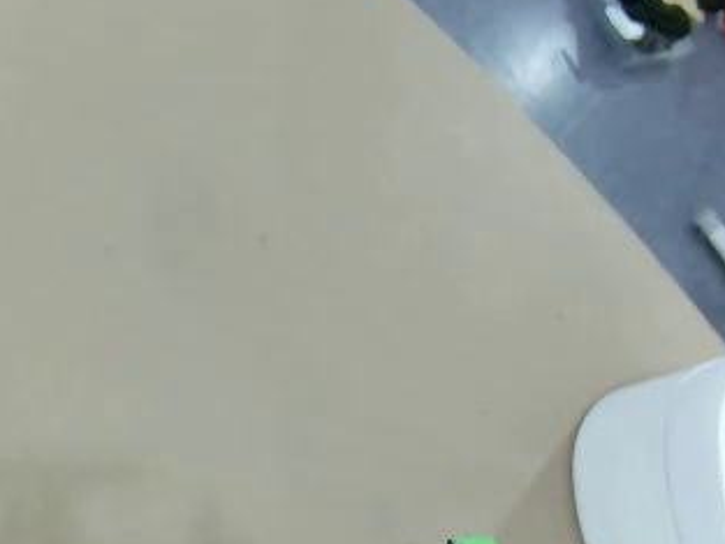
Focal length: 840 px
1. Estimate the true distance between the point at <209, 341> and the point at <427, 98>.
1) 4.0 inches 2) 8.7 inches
2
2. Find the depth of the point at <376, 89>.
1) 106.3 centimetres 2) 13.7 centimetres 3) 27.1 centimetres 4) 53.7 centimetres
4
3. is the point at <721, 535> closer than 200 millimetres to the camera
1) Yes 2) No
2
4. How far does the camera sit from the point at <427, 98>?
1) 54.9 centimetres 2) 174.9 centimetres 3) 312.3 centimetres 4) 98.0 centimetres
1
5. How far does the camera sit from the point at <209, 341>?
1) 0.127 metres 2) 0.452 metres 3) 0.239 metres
2
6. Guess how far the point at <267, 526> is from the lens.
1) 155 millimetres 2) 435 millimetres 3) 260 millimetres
2
